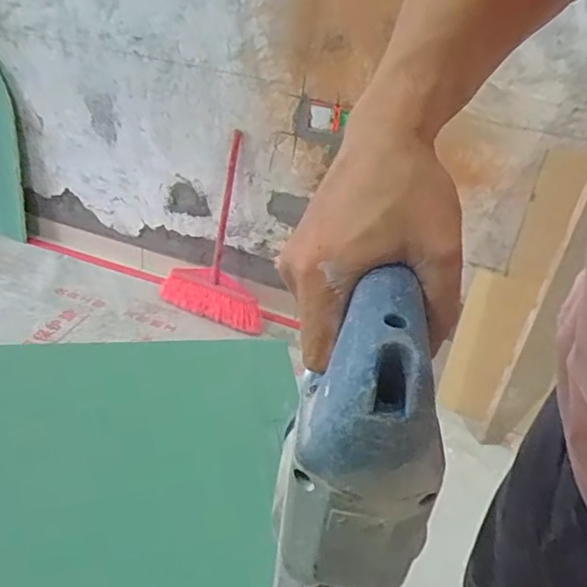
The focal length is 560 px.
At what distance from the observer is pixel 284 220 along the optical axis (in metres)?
1.633

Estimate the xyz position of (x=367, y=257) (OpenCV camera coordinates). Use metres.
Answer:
(0.033, -0.016, 0.256)

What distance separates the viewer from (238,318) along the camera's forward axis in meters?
1.694

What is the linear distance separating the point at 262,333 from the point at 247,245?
0.270m

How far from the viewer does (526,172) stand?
4.411 ft

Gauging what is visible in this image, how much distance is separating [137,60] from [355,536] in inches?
57.56

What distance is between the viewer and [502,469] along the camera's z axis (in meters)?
1.433

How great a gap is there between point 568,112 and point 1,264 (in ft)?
5.453

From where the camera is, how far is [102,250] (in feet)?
6.001

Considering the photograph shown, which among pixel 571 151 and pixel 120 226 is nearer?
pixel 571 151

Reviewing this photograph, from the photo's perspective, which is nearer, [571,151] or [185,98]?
[571,151]

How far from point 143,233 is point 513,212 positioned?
1.094m

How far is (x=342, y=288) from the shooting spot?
0.846 feet

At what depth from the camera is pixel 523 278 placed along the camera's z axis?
1351 mm

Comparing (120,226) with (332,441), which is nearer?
(332,441)

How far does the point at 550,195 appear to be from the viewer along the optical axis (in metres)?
1.319

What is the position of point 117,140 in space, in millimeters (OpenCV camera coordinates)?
(-513, -445, 1612)

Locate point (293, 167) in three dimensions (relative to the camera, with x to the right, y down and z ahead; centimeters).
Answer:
(0.0, -33.8, 149.5)

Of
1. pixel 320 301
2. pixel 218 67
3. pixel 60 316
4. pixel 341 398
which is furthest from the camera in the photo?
pixel 60 316

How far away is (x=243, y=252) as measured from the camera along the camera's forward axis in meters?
1.701

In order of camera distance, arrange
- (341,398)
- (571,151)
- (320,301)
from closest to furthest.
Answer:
(341,398)
(320,301)
(571,151)

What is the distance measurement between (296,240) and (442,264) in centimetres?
7.0

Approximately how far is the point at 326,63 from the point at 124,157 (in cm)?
65.5
